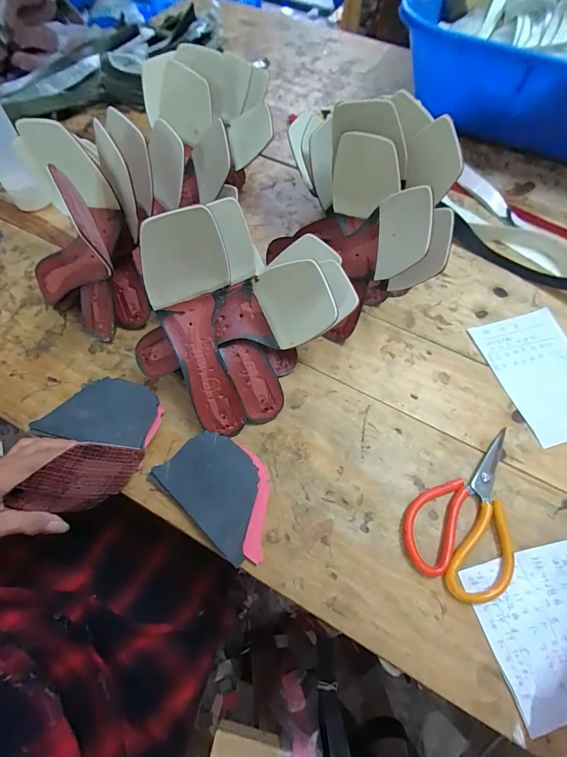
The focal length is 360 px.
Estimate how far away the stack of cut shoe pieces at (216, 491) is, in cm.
37.7
